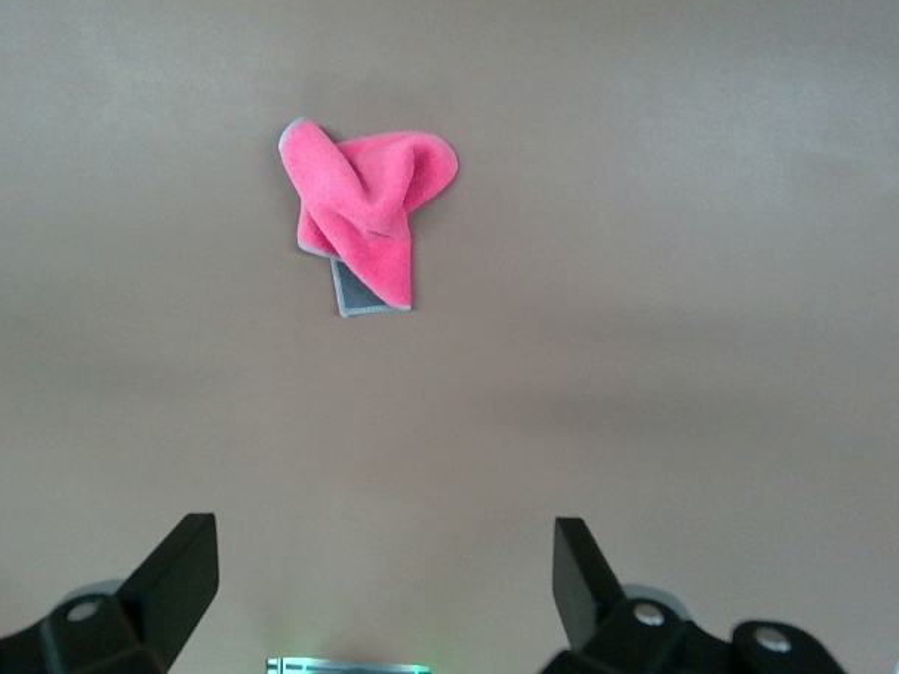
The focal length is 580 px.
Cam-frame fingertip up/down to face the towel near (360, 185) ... up
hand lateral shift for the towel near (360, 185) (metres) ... left: 0.045
